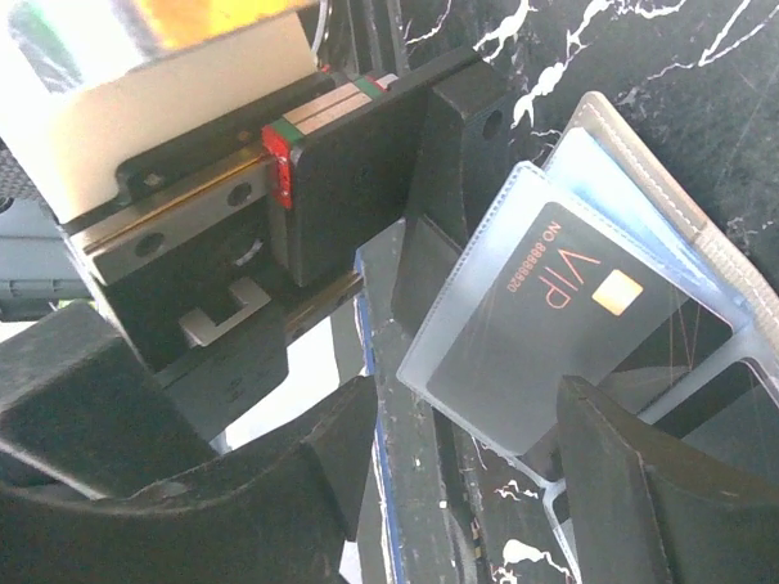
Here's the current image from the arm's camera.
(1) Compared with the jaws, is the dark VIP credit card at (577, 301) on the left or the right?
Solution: right
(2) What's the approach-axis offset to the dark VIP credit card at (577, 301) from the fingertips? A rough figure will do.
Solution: 0.01 m
